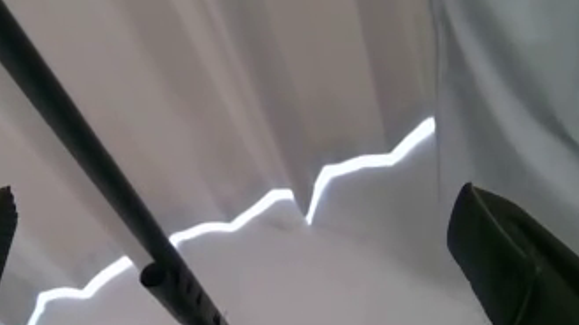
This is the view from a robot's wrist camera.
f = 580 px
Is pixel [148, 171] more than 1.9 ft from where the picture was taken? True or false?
True.
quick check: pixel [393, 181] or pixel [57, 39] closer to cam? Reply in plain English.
Pixel [57, 39], I think.
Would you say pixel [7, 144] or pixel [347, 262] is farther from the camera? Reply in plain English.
Pixel [347, 262] sits farther back.
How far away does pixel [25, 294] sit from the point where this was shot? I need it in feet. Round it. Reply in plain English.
Looks like 4 ft.
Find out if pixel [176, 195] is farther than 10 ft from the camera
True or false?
False.
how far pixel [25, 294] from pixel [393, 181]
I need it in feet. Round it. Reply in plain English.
Approximately 3 ft.
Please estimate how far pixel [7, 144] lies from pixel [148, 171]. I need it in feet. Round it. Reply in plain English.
1 ft or so.
